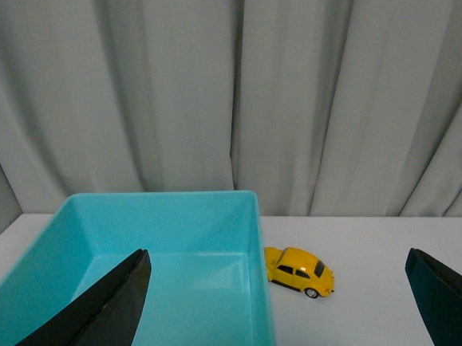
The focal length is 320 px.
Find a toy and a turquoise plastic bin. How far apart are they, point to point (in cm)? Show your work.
Toy: at (294, 268), depth ≈ 38.9 cm
Turquoise plastic bin: at (207, 320), depth ≈ 36.5 cm
Gap in the image plane ≈ 11.7 cm
Depth gap = 38.9 - 36.5 = 2.4 cm
Total distance = √(gap in the image plane² + depth gap²) = √(11.7² + 2.4²) = 11.9 cm
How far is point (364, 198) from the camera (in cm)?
51.6
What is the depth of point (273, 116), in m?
0.43
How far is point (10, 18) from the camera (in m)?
0.37
